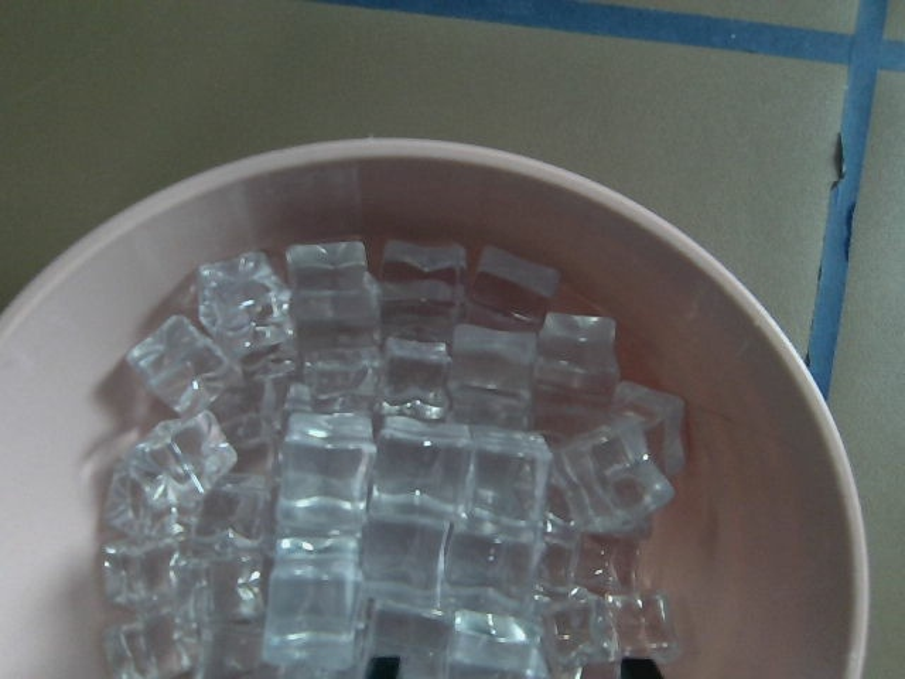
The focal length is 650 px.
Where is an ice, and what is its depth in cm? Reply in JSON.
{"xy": [180, 364], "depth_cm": 17.1}
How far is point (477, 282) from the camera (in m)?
0.180
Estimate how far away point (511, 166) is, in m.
0.126
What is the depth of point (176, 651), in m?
0.183
